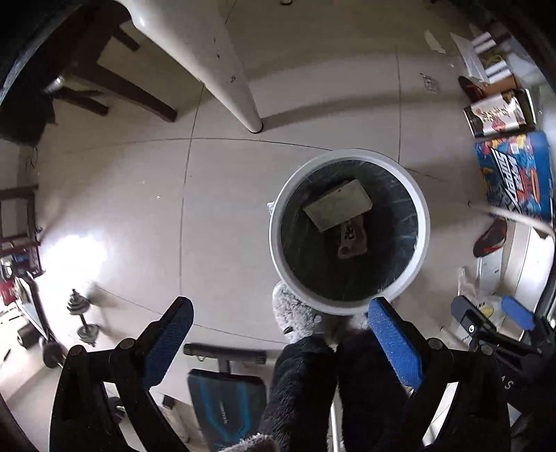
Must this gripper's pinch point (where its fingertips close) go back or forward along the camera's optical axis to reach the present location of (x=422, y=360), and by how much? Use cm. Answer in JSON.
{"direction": "back", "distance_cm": 7.0}

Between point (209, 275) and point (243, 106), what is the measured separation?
0.462m

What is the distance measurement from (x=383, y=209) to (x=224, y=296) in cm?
49.1

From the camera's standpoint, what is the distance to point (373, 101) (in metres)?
0.473

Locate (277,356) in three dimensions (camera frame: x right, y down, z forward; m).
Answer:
(-0.008, 0.404, 0.638)

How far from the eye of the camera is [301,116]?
1.643 ft

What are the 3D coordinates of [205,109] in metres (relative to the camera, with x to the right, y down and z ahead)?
(-0.216, -0.369, 0.511)

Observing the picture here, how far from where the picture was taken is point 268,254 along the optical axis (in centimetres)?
57.5

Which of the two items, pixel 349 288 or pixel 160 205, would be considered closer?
pixel 349 288

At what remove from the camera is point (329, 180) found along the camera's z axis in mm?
397

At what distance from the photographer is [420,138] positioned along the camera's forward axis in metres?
0.479

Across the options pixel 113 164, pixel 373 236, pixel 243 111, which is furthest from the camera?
pixel 113 164

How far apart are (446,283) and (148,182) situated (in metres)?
1.037

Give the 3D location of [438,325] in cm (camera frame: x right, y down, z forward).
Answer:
(59.5, 33.6, 58.3)

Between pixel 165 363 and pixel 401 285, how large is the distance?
0.327 meters

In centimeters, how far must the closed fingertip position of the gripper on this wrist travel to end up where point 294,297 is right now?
41.2

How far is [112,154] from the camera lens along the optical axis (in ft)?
1.813

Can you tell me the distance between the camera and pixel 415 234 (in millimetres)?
294

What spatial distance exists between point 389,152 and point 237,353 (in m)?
0.774

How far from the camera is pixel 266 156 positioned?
527 millimetres

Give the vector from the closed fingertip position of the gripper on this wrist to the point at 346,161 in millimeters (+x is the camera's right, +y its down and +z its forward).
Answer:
(97, -143, 154)

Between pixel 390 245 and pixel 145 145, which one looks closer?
pixel 390 245

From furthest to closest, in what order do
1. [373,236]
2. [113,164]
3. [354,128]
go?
[113,164], [354,128], [373,236]

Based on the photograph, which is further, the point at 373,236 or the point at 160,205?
the point at 160,205

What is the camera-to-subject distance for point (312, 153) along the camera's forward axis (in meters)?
0.517

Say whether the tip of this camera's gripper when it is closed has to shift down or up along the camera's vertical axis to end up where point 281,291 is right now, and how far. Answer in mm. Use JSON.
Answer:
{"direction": "down", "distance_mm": 109}

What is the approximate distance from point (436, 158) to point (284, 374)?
2.327 ft
